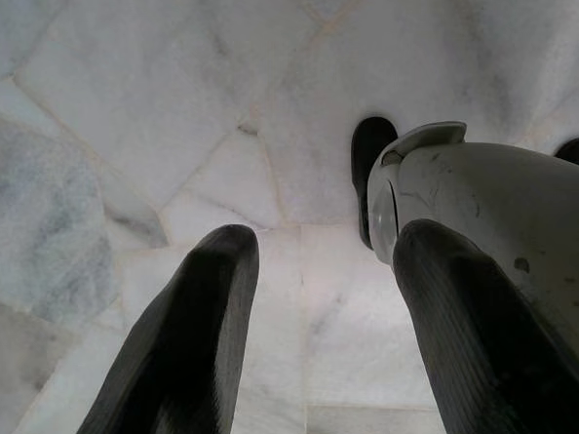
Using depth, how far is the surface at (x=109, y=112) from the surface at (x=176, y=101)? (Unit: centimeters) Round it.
12 cm
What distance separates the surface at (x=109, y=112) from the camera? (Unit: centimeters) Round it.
65 cm
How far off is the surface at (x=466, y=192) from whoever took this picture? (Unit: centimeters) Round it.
16 cm
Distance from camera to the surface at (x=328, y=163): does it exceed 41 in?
no
